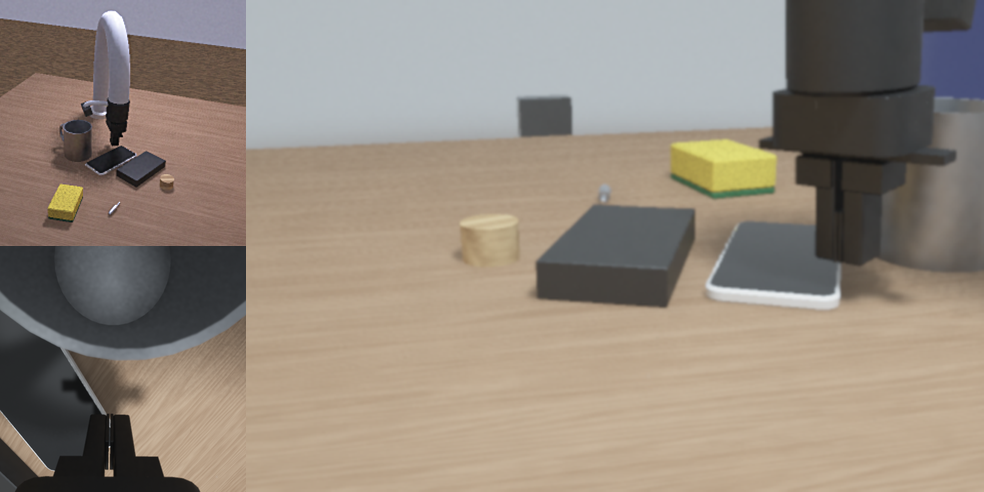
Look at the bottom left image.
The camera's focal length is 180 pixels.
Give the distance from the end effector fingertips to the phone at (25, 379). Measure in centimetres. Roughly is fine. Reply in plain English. The phone at (25, 379) is located 7 centimetres from the end effector's fingertips.
